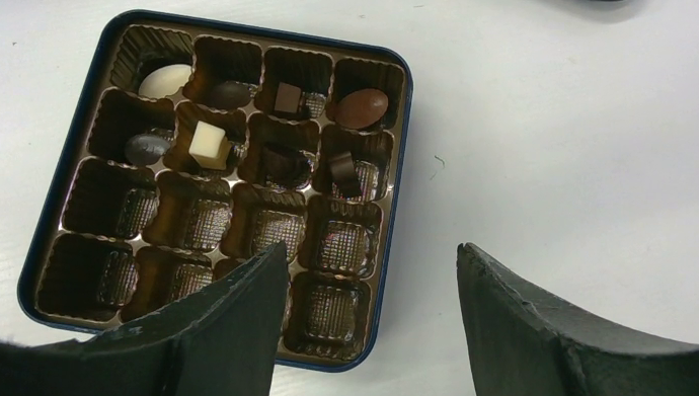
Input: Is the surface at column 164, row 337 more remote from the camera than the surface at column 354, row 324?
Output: No.
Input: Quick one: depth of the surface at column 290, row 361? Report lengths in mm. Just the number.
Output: 222
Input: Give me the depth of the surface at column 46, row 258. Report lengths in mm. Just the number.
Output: 236
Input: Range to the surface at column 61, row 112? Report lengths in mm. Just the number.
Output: 314
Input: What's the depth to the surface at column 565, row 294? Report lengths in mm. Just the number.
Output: 278
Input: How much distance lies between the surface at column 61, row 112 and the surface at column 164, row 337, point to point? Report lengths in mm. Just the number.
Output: 306
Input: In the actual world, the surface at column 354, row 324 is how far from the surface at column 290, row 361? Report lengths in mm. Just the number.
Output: 58
